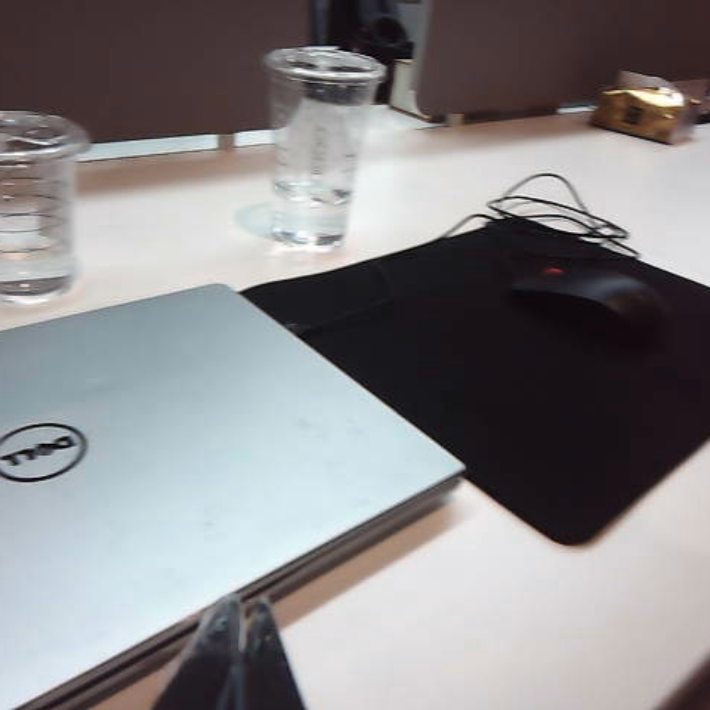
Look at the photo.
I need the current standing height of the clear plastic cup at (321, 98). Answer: In this pose, the height of the clear plastic cup at (321, 98) is 15 cm.
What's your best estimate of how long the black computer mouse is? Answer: The actual length of the black computer mouse is close to 10 cm.
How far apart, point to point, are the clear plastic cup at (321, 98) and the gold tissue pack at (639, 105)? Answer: Straight-line distance, the clear plastic cup at (321, 98) to the gold tissue pack at (639, 105): 82 cm.
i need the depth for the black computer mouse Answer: From the lens, the black computer mouse is about 47 cm away.
